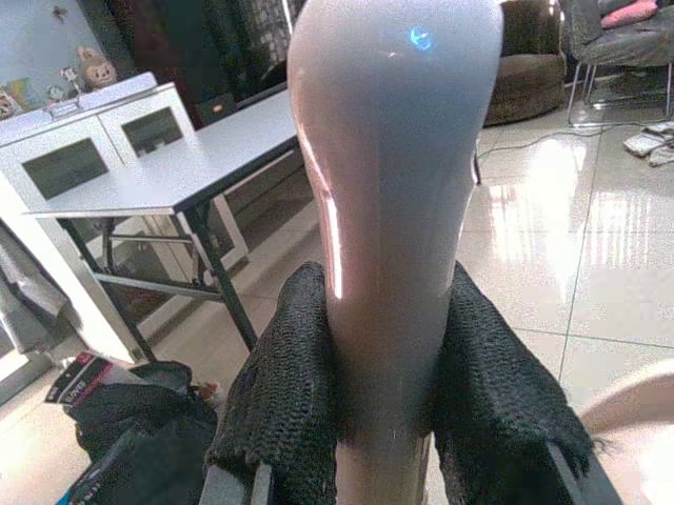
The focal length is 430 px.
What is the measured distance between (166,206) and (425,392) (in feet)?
2.399

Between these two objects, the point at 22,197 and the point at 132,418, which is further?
the point at 22,197

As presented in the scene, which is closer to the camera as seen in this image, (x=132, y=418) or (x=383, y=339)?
(x=383, y=339)

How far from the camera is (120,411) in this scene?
3.125 ft

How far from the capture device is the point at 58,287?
161.5cm

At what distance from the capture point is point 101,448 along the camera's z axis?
941mm

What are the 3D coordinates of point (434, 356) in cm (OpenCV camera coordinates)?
(1.5, 1.7, 6.9)

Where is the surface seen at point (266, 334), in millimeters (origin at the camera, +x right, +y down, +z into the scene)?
(-13, 14, 74)

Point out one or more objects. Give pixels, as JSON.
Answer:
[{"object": "pale broom handle", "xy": [395, 158]}]

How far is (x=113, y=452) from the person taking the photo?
877 mm

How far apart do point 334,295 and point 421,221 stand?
0.018m

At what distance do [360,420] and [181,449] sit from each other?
937mm

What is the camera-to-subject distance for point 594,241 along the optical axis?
54.32 inches

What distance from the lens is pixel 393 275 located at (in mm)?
61

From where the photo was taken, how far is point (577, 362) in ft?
3.325

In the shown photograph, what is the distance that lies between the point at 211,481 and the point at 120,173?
4.348 feet

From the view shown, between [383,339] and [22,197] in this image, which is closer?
[383,339]

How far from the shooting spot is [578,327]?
1.102 meters
